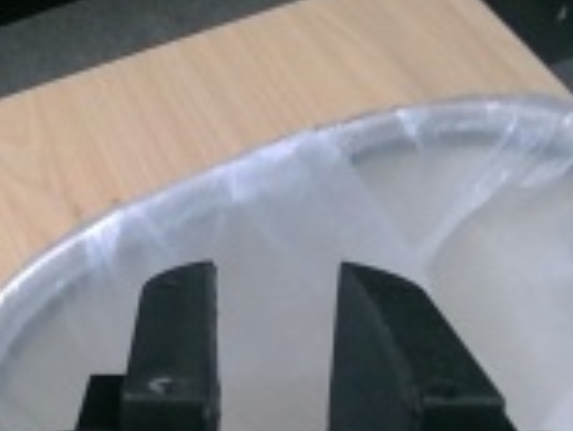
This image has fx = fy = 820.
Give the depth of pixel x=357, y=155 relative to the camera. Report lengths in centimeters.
22.3 centimeters.
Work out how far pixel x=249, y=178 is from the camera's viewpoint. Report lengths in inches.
8.3 inches.
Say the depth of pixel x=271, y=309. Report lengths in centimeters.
23.0 centimeters.
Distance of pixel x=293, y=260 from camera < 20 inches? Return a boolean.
True
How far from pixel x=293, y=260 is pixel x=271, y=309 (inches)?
0.6 inches.
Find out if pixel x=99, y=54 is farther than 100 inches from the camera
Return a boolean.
False
